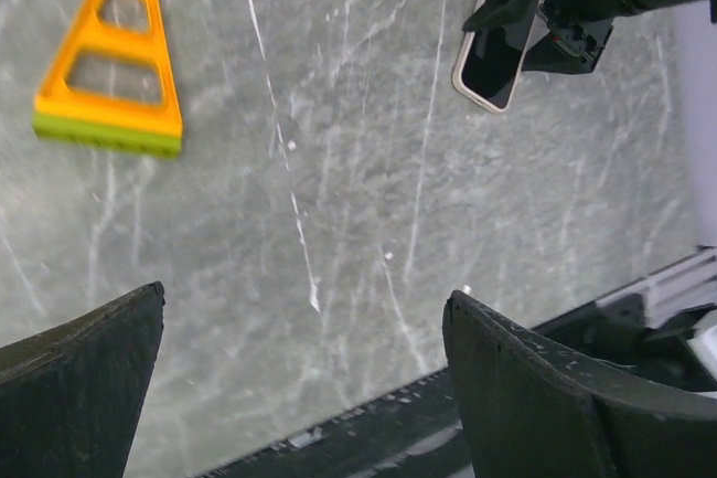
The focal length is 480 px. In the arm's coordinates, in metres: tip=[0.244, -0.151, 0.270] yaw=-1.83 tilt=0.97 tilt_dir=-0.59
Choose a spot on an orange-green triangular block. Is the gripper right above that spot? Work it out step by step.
Orange-green triangular block: pixel (91, 116)
Spot straight below the gripper: (175, 262)
Gap right in the picture ≈ -0.063 m
Gap up in the picture ≈ 0.101 m
Picture right, in the arm's axes = (cos(yaw), sin(yaw)) = (cos(-1.83), sin(-1.83)) = (-0.256, -0.967)
Picture up, in the arm's axes = (-sin(yaw), cos(yaw)) = (0.967, -0.256)
Move = gap right * picture right + gap up * picture up = -0.063 * (-0.256, -0.967) + 0.101 * (0.967, -0.256) = (0.114, 0.035) m
Goal = tip + move = (0.244, -0.151) + (0.114, 0.035) = (0.358, -0.116) m
Distance to move = sqrt(0.114^2 + 0.035^2) = 0.119 m
Lined up (within 0.02 m)? 0.119 >= 0.02, so no
